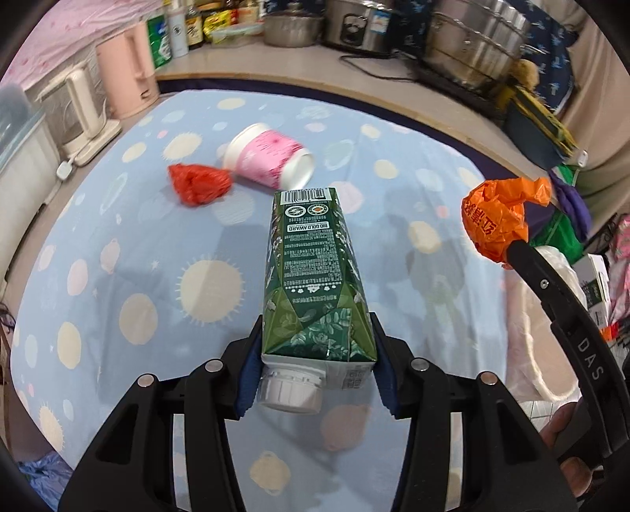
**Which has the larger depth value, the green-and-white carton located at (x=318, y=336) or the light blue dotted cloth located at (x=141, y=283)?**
the light blue dotted cloth

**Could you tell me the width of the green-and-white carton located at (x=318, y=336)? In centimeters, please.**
4.2 centimeters

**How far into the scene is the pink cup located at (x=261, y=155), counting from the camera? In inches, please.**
9.2 inches

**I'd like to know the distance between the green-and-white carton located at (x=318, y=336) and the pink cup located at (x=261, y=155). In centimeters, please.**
20.9 centimeters

